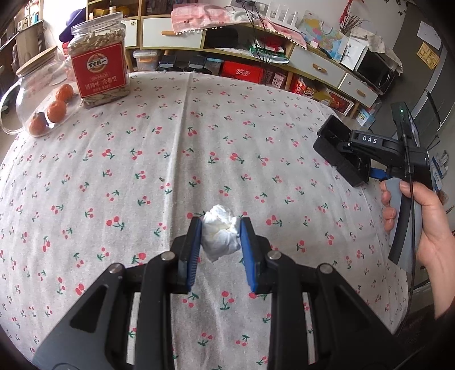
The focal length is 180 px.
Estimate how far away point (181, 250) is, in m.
0.078
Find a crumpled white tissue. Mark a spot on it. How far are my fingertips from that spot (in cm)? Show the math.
Where the fingertips would meet: at (219, 224), depth ~ 13.1 cm
Crumpled white tissue: at (220, 235), depth ~ 10.7 cm
Ahead = object depth - fingertip depth = 10.7 - 13.1 = -2.4 cm
Right of the fingertips ~ 0.1 cm
Down from the fingertips ~ 0.1 cm
Straight-line distance = sqrt(ahead**2 + right**2 + down**2) = sqrt((-2.4)**2 + 0.1**2 + 0.1**2) = 2.4 cm
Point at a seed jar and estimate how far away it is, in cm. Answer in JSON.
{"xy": [98, 73], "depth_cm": 17.6}
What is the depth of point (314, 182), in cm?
21.4
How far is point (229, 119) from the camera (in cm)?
24.9
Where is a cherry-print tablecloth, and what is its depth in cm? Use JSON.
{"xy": [171, 159], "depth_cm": 18.4}
